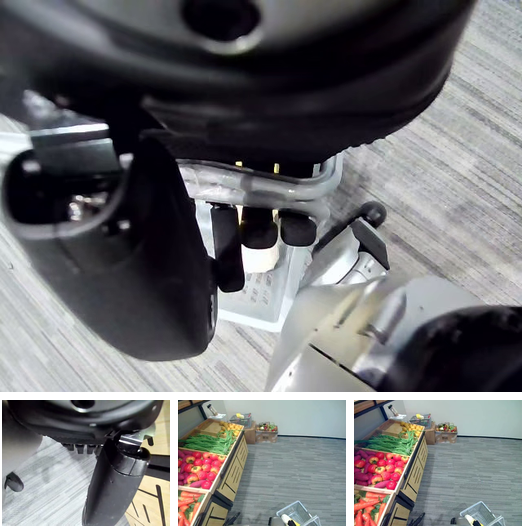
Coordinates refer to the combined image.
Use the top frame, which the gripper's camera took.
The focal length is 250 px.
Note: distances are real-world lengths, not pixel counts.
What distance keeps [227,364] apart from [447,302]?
810mm

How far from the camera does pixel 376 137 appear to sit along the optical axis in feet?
0.241

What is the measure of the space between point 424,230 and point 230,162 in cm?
60.5

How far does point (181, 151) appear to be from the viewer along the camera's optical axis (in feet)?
0.236

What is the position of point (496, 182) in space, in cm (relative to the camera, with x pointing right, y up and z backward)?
(48.2, 3.5, -51.2)

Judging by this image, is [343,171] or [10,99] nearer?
[10,99]

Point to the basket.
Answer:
[257,297]

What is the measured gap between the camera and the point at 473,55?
0.503 metres

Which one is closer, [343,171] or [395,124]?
[395,124]

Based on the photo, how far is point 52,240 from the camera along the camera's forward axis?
3.9 centimetres

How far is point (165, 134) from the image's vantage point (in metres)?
0.060

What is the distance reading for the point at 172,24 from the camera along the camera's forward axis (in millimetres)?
43

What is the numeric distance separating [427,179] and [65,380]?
138.9cm

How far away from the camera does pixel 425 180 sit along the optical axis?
54.9 centimetres

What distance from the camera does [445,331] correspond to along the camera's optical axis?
0.335 ft

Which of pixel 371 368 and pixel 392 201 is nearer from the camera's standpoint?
pixel 371 368

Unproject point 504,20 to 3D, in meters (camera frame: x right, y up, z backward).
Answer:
(0.482, 0.362, -0.480)
